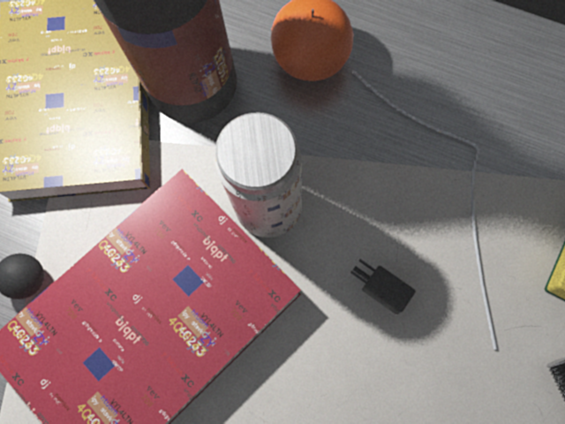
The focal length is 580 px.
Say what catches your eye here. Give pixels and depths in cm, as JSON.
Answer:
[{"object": "book", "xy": [144, 315], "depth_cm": 48.0}, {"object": "jar", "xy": [261, 173], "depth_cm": 39.0}, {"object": "charger", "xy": [385, 288], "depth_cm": 48.1}]

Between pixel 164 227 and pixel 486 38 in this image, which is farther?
pixel 486 38

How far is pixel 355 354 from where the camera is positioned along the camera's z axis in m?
0.498

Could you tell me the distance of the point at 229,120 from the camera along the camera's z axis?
22.02 inches

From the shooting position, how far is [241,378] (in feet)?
1.627

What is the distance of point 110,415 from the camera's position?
1.510 ft

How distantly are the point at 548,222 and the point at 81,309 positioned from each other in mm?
419

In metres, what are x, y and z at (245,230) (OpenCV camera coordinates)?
(-0.034, 0.017, 0.529)

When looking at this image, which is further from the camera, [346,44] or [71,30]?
[71,30]

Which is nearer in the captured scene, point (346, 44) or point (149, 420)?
point (149, 420)

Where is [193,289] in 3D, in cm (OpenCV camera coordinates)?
(-7.4, 6.5, 48.4)

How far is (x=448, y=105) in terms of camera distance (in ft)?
1.823

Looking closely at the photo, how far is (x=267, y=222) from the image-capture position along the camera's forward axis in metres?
0.466

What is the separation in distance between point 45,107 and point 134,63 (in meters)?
0.122

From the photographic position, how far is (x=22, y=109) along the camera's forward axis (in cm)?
53.5

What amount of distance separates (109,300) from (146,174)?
12.0cm

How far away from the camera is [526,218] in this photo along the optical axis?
0.523 meters

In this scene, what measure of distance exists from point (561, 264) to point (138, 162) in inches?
15.07
